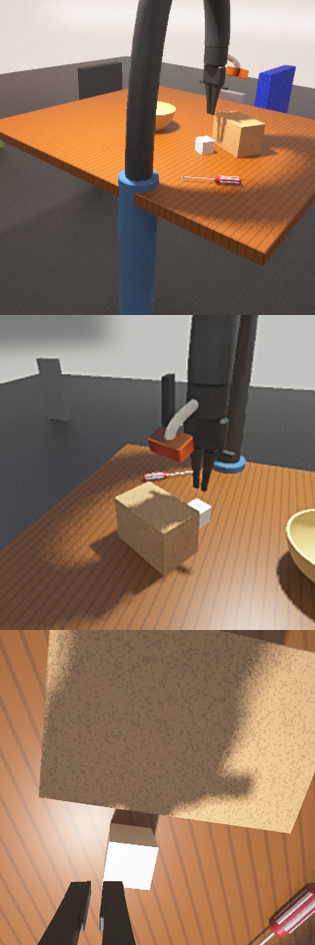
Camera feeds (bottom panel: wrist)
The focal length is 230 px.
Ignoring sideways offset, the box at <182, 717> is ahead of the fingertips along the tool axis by 0.4 inches.
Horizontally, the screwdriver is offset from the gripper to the right.
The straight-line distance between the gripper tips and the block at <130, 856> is 2.6 inches.
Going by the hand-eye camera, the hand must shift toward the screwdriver down.
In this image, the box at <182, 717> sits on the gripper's right.
